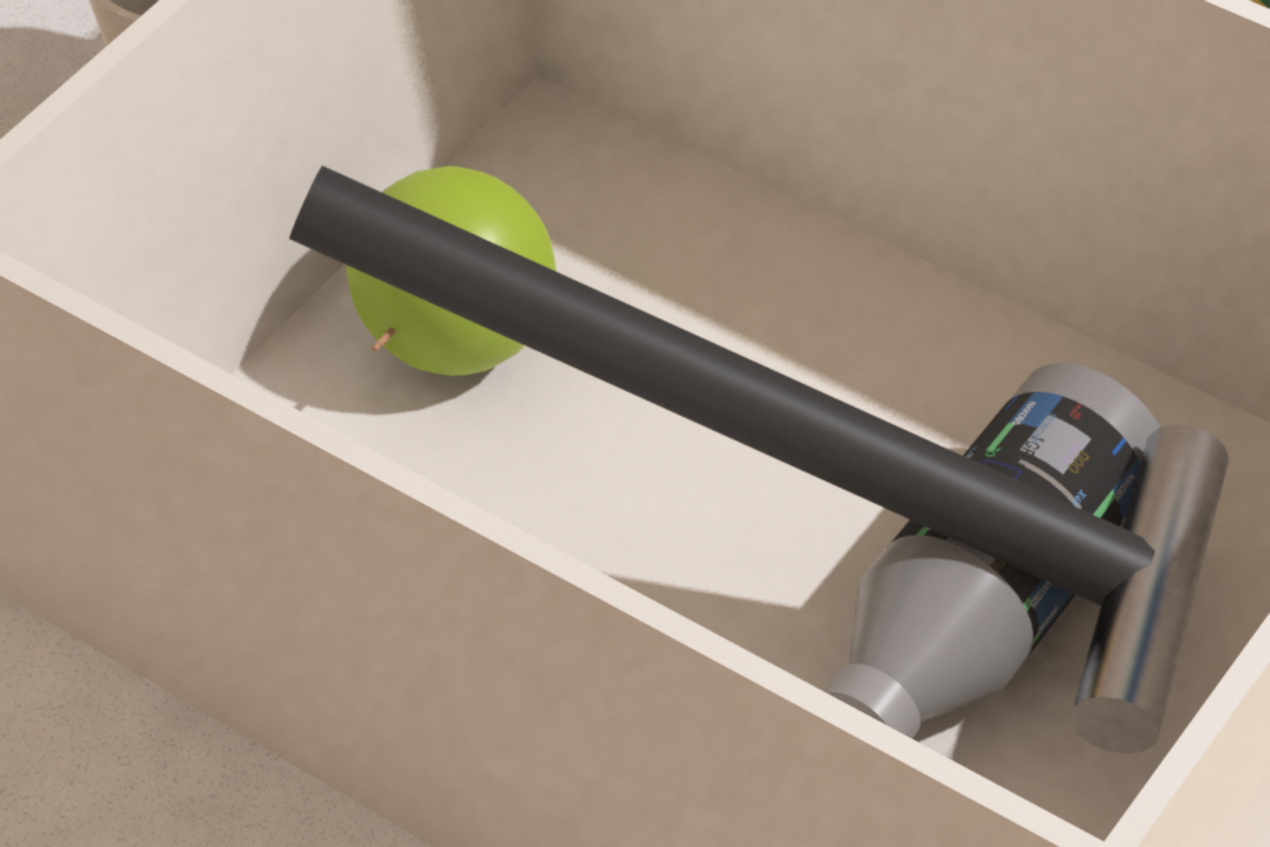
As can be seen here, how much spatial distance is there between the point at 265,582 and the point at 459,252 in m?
0.115

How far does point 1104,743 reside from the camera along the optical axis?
105.3 cm

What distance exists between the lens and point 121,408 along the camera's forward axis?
1014 mm

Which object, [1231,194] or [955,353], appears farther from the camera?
[955,353]

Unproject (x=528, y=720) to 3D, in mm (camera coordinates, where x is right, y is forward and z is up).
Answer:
(-30, 992, -83)

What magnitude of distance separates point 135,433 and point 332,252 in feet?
0.282

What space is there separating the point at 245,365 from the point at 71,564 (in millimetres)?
131

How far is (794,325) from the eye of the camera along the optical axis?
1.215 metres

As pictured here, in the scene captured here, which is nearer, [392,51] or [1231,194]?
[1231,194]

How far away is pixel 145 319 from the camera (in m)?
1.140

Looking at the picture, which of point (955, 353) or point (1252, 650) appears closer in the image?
point (1252, 650)

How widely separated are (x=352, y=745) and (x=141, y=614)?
0.270 feet

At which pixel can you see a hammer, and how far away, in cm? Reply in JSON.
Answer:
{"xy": [832, 442], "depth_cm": 106.1}

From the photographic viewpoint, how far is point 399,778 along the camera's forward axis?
106.3 centimetres

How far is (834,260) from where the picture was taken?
1235mm

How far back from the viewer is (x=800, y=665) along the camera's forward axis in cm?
111.9

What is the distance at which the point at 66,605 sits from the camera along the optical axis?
112.2cm

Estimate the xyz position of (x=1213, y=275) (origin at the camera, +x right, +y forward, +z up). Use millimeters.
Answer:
(189, 1152, 48)
